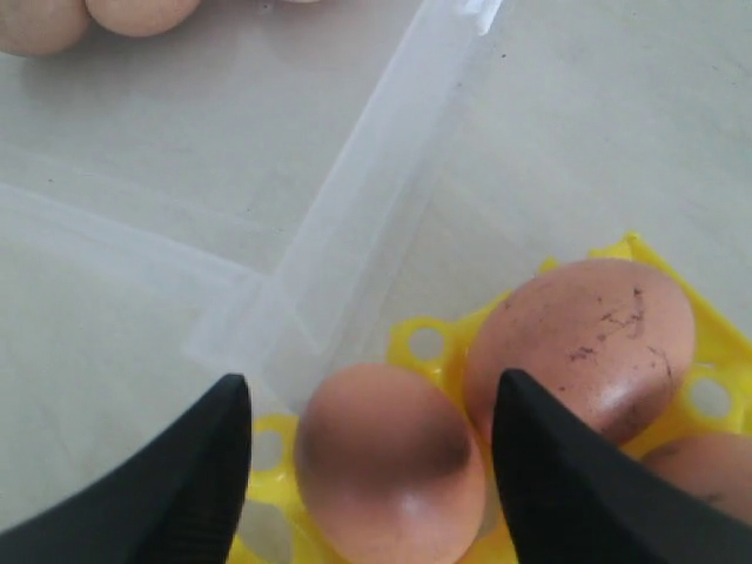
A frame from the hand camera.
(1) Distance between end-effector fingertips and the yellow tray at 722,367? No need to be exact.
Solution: 11cm
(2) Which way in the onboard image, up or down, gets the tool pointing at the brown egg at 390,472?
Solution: down
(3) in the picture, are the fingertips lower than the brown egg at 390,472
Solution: no
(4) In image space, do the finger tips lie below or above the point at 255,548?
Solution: above
